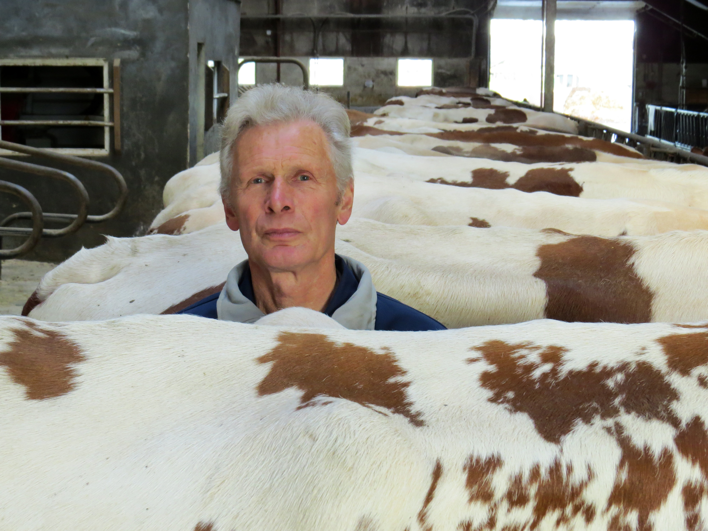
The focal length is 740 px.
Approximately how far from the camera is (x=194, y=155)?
7.23 m

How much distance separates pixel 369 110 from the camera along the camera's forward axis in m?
21.4

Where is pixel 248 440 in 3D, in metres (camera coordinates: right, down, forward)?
(-0.15, 0.26, 1.08)

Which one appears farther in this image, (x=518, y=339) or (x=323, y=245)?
(x=323, y=245)

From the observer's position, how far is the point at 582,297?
249 cm

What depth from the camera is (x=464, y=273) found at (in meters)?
2.54

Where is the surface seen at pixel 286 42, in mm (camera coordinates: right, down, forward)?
(-2016, -6648, 21969)

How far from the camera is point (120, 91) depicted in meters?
6.82

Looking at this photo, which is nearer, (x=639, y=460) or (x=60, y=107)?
(x=639, y=460)

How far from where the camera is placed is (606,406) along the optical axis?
123cm

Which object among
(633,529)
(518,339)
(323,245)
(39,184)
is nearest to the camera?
(633,529)

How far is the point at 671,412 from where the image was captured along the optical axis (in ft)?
4.04

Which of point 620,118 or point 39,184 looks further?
point 620,118

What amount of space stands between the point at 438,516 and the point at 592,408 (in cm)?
34

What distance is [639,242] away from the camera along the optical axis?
2672 millimetres

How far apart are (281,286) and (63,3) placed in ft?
19.4

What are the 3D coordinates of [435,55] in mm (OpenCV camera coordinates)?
(2370, -6133, 21547)

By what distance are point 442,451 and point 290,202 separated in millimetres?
871

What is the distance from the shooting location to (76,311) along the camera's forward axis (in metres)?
2.60

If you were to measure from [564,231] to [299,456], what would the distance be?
274 cm

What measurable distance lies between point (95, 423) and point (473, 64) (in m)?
21.6

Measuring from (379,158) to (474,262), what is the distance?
293cm

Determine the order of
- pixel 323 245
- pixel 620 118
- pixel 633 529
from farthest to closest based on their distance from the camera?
pixel 620 118 → pixel 323 245 → pixel 633 529
